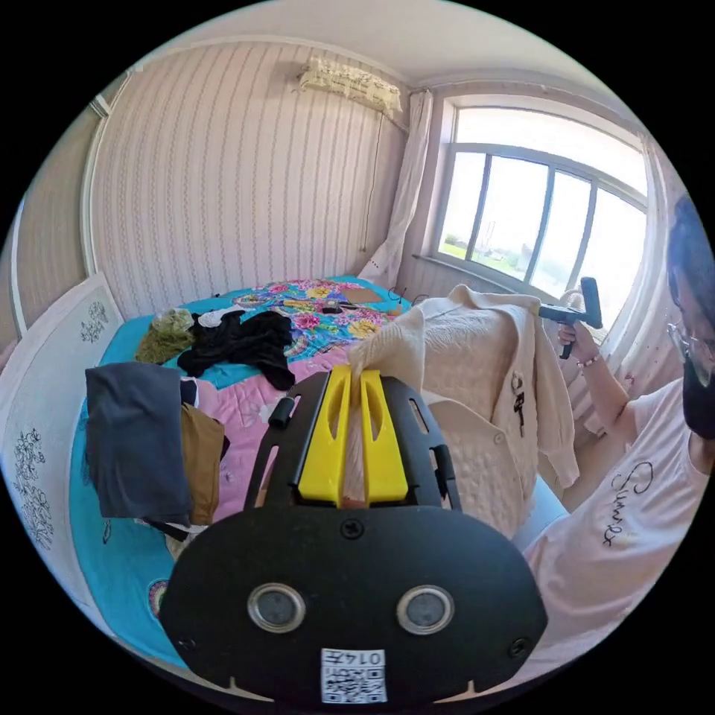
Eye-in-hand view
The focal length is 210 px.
point column 401, row 287 depth from viewpoint ... 8.8 ft
camera range to point column 219, row 372 ... 2.9 ft
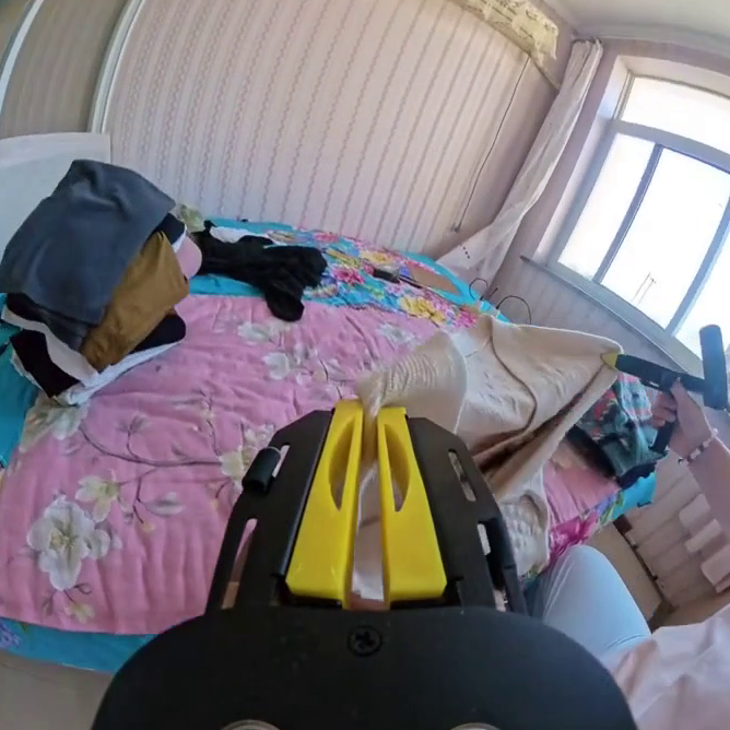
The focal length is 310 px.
point column 103, row 421 depth from viewpoint ... 1.6 ft
camera range to point column 437, row 242 ... 8.6 ft
